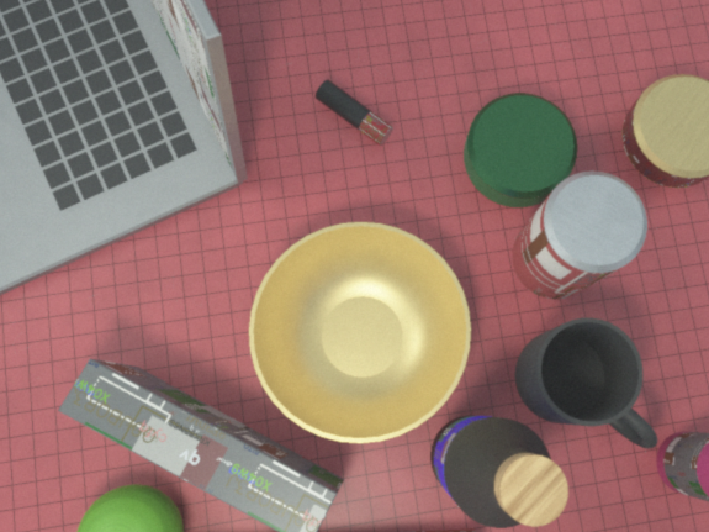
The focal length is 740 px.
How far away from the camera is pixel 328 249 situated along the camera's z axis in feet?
1.787

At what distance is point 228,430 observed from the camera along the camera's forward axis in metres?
0.479

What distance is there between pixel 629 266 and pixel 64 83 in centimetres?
46.5

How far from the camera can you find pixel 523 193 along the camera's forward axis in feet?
1.789

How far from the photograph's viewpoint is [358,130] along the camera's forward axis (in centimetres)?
59.5

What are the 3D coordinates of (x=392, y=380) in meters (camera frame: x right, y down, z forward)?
(0.029, 0.086, 0.550)

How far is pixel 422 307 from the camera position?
554mm

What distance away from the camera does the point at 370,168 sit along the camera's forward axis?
0.588 m

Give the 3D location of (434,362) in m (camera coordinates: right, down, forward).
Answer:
(0.059, 0.071, 0.538)

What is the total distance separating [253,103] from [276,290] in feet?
0.540

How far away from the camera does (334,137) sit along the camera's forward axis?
23.40 inches

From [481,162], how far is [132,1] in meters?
0.309

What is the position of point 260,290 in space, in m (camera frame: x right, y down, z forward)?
(-0.064, 0.017, 0.518)

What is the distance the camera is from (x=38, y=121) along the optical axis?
590mm

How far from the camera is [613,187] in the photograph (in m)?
0.453
